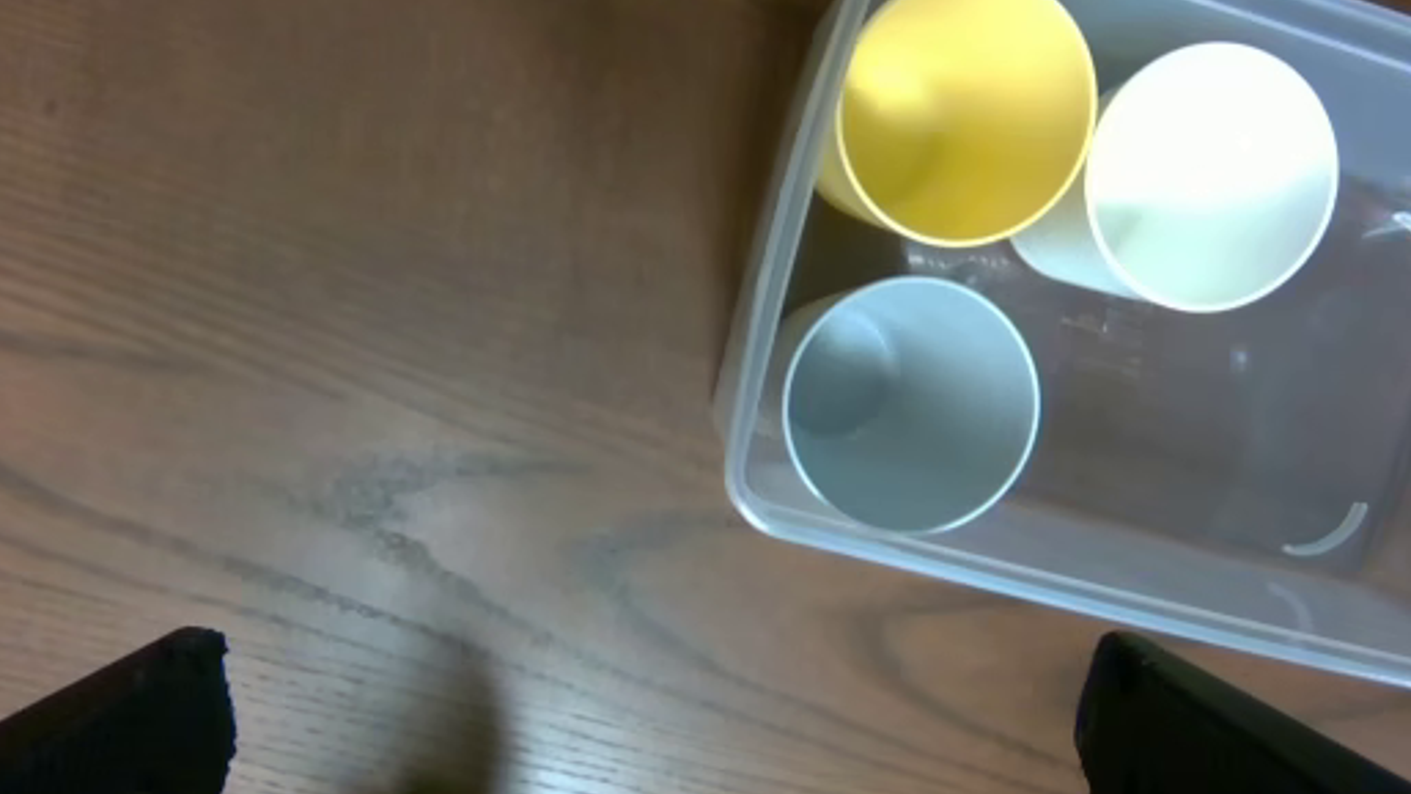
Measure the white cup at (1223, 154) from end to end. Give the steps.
True size ≈ 8.1 cm
Opposite edges: (1128, 295), (1285, 64)
Apparent size = sqrt((1285 - 1128)^2 + (295 - 64)^2) = 279 px
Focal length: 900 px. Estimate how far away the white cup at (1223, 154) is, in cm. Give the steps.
Depth = focal length * true size / apparent size = 900 * 8.1 / 279 = 26.1 cm
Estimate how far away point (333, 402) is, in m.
0.330
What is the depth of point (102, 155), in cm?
31.4
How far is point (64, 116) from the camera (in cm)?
31.1
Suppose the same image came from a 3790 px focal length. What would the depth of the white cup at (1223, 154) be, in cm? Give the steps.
Depth = focal length * true size / apparent size = 3790 * 8.1 / 279 = 110.0 cm
